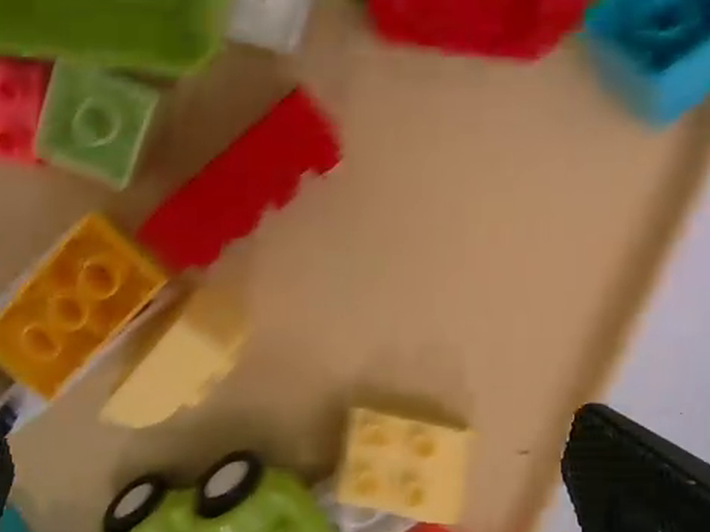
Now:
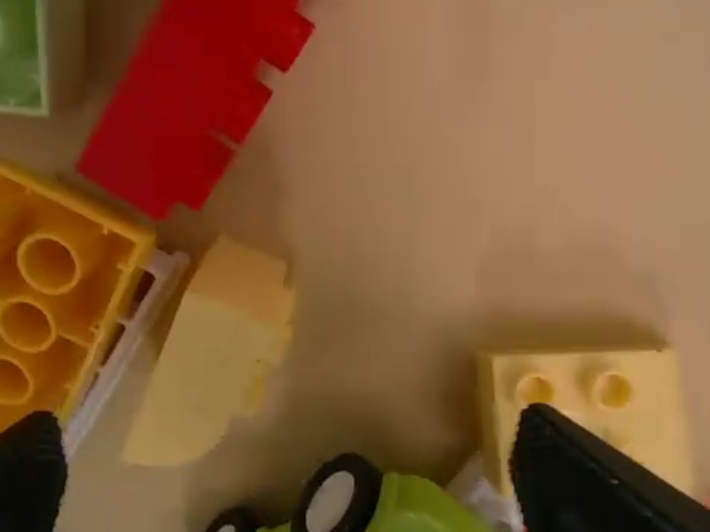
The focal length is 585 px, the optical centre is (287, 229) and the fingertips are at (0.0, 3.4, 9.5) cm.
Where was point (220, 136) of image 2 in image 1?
[230, 234]
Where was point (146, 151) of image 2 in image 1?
[183, 232]
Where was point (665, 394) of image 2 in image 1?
[455, 458]
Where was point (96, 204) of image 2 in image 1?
[140, 252]
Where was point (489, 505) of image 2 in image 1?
[332, 510]
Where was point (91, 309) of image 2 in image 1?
[111, 313]
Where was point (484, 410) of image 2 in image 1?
[343, 445]
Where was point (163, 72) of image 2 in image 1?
[208, 192]
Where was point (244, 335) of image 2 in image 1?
[204, 354]
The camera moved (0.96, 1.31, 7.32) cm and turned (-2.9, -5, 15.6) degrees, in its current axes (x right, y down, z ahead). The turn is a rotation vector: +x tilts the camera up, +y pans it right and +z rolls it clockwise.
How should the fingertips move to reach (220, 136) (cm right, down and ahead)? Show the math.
Match in image 1: (230, 234)
Lens distortion: small
With the camera's turn undone = (230, 234) rotated by (2.9, 5, -15.6) degrees = (280, 213)
Parallax in y = 213 - 136 = 77 px
Pixels from centre = 213 - 229 = -16 px
Depth = (focal length · move down - pixels from centre · move ahead) / parallax = (585 · 1.31 - (-16) · 7.32) / 77 = (766.35 - (-117.12)) / 77 = 883.47 / 77 = 11.5 cm
Right of the camera = (x - centre x) · depth / focal length = (220 - 287) · 11.5 / 585 = -1.3 cm
Down from the camera = (y - centre y) · depth / focal length = (136 - 229) · 11.5 / 585 = -1.8 cm
From the fingertips = (right, down, depth) - fingertips = (-1.3, -1.8, 11.5) - (0.0, 3.4, 9.5) = (-1.3, -5.2, 2.0) cm
Would closing now pinch that exact spot? no
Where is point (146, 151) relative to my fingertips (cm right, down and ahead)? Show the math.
Match in image 1: (183, 232)
Lens distortion: small
With the camera's turn undone = (183, 232) rotated by (2.9, 5, -15.6) degrees = (235, 224)
Parallax in x = 235 - 146 = 89 px
Pixels from centre = 235 - 287 = -52 px
Depth = (focal length · move right - pixels from centre · move ahead) / parallax = (585 · 0.96 - (-52) · 7.32) / 89 = (561.6 - (-380.64)) / 89 = 942.24 / 89 = 10.6 cm
Right of the camera = (x - centre x) · depth / focal length = (146 - 287) · 10.6 / 585 = -2.6 cm
Down from the camera = (y - centre y) · depth / focal length = (151 - 229) · 10.6 / 585 = -1.4 cm
From the fingertips = (right, down, depth) - fingertips = (-2.6, -1.4, 10.6) - (0.0, 3.4, 9.5) = (-2.6, -4.8, 1.1) cm
Would closing now pinch that exact spot? no
